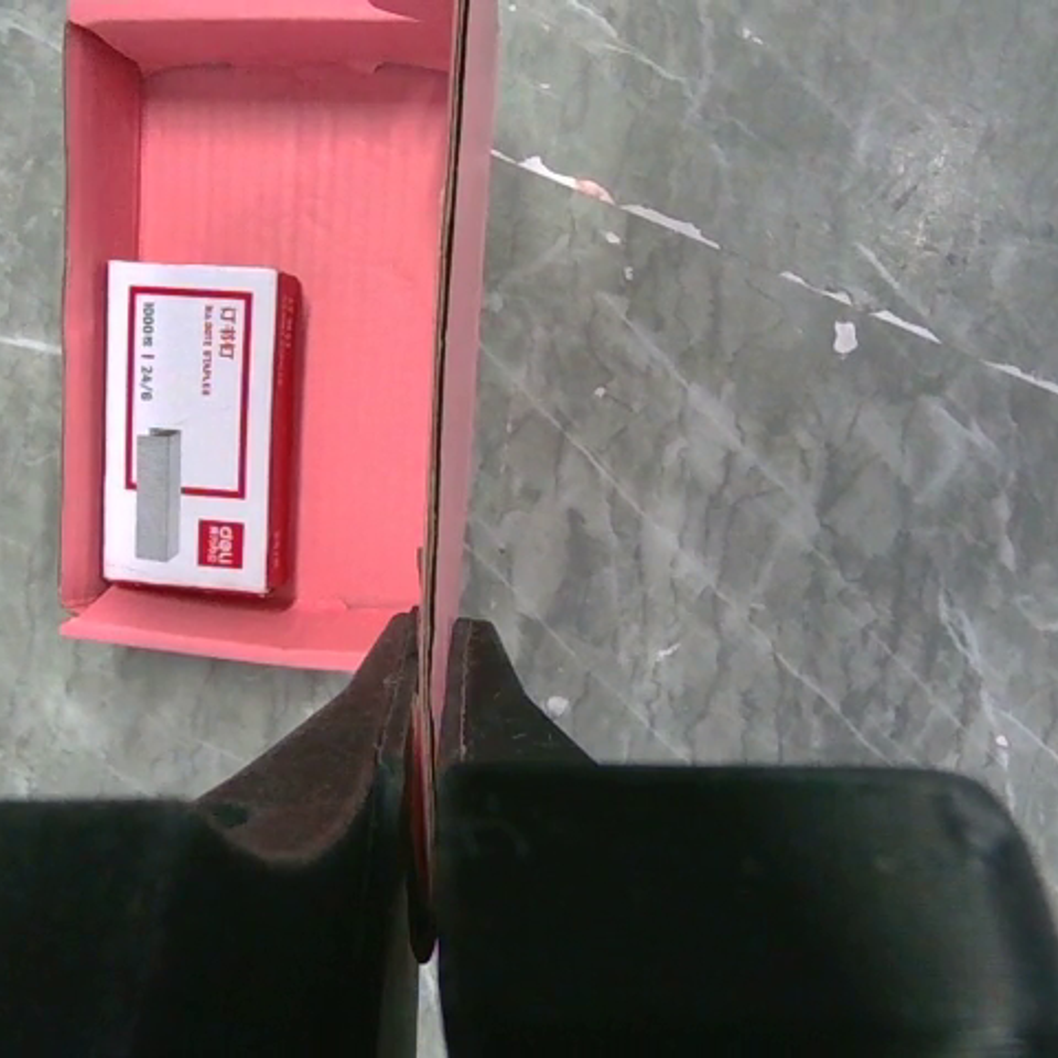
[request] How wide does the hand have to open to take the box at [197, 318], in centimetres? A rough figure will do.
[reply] around 4 cm
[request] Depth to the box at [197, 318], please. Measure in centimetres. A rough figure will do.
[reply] around 20 cm
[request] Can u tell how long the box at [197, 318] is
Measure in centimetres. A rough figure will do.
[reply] around 7 cm
